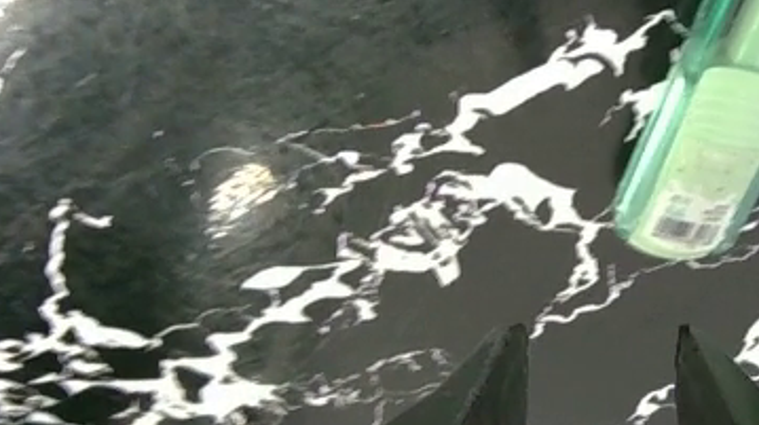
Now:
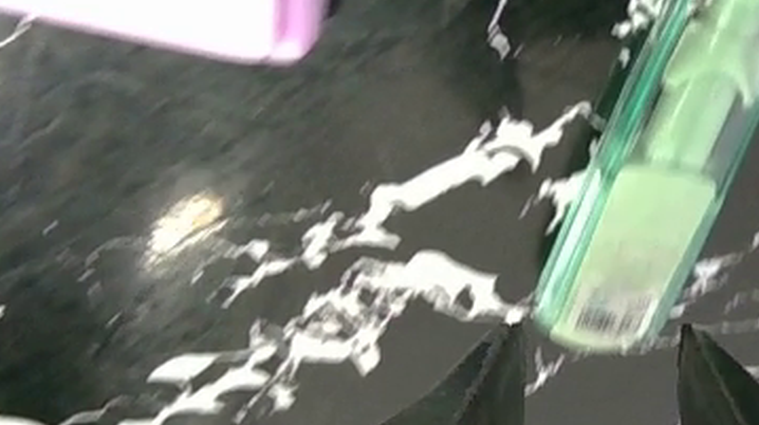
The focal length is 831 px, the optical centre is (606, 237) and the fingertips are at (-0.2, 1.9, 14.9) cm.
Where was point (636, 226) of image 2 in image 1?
[716, 132]
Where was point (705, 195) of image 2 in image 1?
out of view
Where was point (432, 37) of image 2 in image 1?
out of view
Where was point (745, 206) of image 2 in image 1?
out of view
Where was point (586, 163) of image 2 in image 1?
[667, 72]
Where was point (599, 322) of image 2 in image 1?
[675, 232]
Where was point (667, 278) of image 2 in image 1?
[743, 187]
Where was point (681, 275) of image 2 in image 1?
[757, 187]
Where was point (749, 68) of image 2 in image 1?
out of view
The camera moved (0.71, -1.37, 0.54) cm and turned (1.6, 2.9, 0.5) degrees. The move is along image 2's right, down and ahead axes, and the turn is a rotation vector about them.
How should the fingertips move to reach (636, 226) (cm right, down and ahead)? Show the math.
Same point in image 1: (716, 132)
Lens distortion: small
Corrected for the turn = (716, 132) rotated by (-1.6, -2.9, -0.5) degrees = (672, 155)
Shift in y = 155 - 226 = -71 px
Pixels from centre = 155 - 237 = -82 px
Depth = (focal length × move down - pixels from centre × move ahead) / shift = (831 × (-1.37) - (-82) × 0.54) / (-71) = (-1138.47 - (-44.28)) / (-71) = -1094.19 / (-71) = 15.4 cm
Right of the camera = (x - centre x) × depth / focal length = (636 - 606) × 15.4 / 831 = 0.6 cm
Down from the camera = (y - centre y) × depth / focal length = (226 - 237) × 15.4 / 831 = -0.2 cm
From the fingertips = (right, down, depth) - fingertips = (0.6, -0.2, 15.4) - (-0.2, 1.9, 14.9) = (0.8, -2.1, 0.5) cm
Between the fingers? no
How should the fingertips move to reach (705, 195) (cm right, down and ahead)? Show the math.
Same point in image 1: out of view, so can't triangulate
Depth by eye ≈ 14.9 cm
Right of the camera = (x - centre x) × depth / focal length = (705 - 606) × 14.9 / 831 = 1.8 cm
Down from the camera = (y - centre y) × depth / focal length = (195 - 237) × 14.9 / 831 = -0.8 cm
From the fingertips = (right, down, depth) - fingertips = (1.8, -0.8, 14.9) - (-0.2, 1.9, 14.9) = (2.0, -2.7, 0.0) cm
Between the fingers? no
